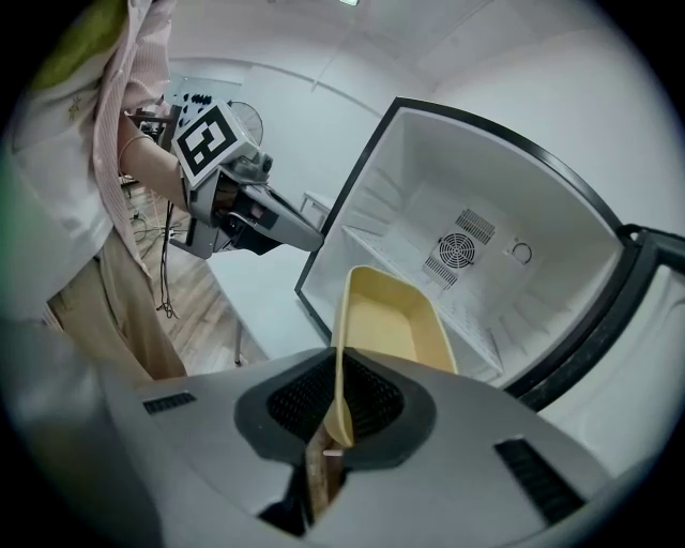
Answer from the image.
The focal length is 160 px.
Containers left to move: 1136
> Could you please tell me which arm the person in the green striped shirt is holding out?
The striped shirt is actually pink rather than green, and the arm held out has a gripper device at its end.
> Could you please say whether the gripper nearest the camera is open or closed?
Closed, on the yellow container's rim.
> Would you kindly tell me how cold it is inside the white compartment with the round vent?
I'm afraid the photo can't show how cold it is inside that compartment.
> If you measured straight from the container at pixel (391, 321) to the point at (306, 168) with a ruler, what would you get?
Best guess: 2864 mm.
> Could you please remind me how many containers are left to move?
There are 1136 containers left to move.
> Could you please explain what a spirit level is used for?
A spirit level is used to check whether a surface is perfectly horizontal or vertical.
